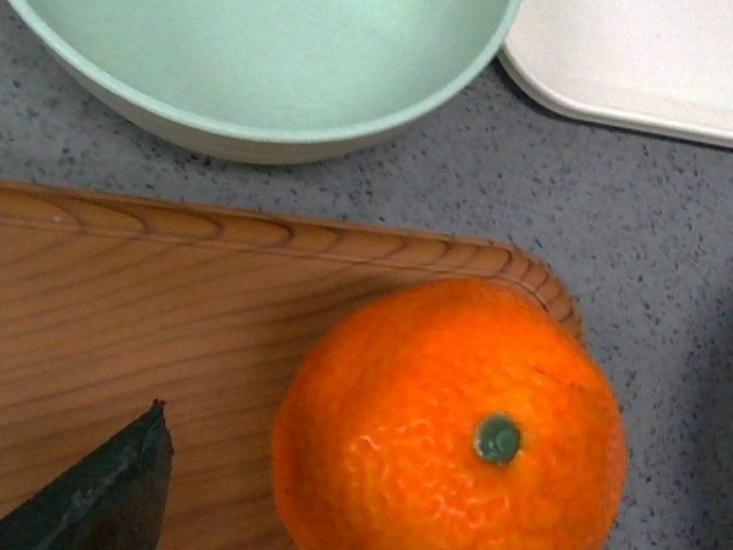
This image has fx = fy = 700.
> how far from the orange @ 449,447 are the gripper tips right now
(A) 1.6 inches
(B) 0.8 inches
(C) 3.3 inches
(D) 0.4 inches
B
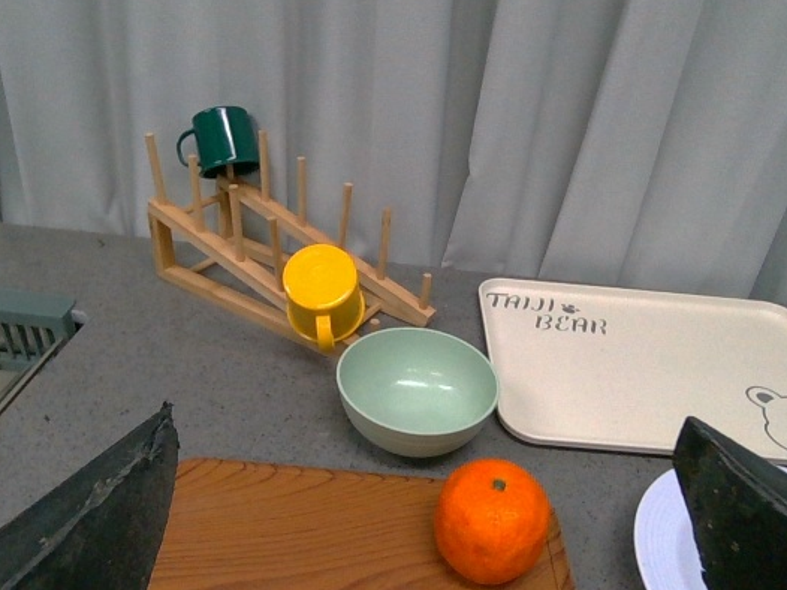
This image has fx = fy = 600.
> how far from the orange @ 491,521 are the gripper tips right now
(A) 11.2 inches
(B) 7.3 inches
A
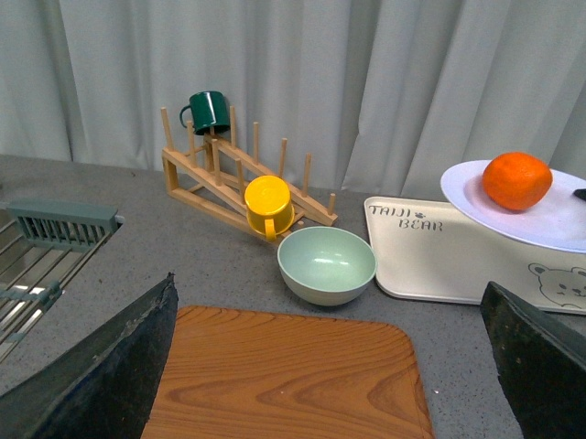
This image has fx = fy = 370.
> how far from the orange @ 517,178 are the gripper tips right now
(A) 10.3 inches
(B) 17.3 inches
B
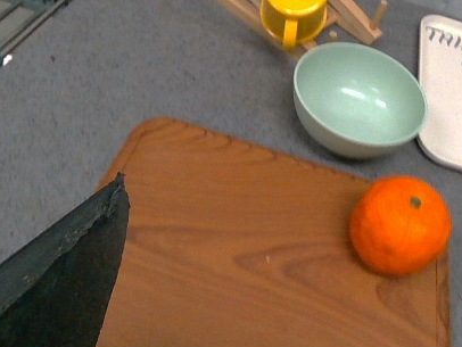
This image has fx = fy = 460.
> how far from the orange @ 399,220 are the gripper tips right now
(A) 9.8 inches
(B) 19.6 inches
A
